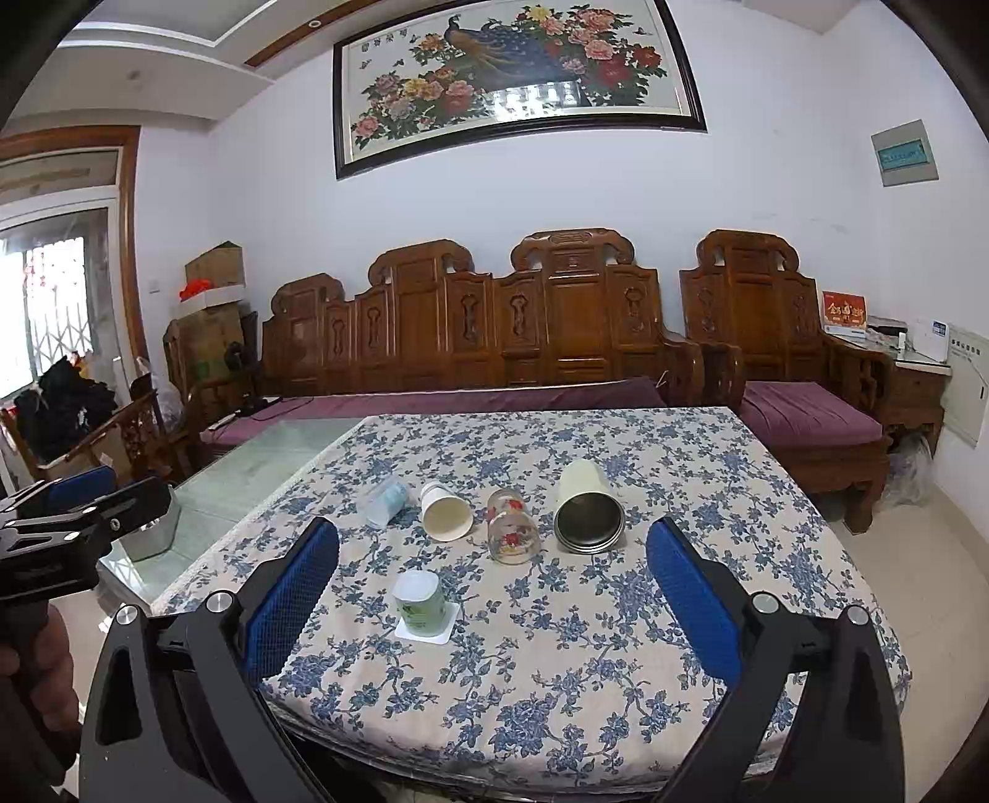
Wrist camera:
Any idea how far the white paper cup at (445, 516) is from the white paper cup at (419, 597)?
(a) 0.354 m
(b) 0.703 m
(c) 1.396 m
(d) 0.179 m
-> d
